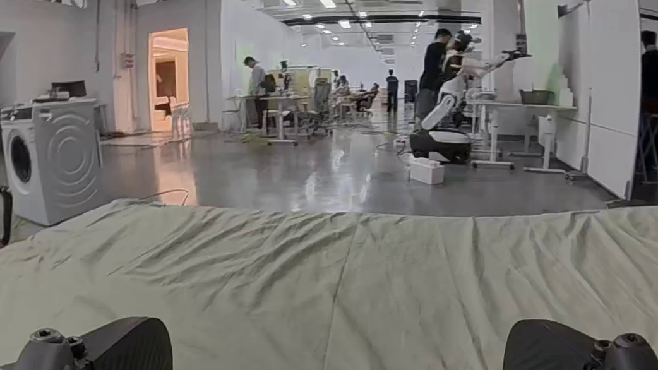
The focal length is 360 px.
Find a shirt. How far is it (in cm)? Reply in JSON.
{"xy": [434, 53], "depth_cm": 409.6}
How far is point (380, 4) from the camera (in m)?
7.49
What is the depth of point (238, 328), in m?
0.49
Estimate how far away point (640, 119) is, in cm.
202.1
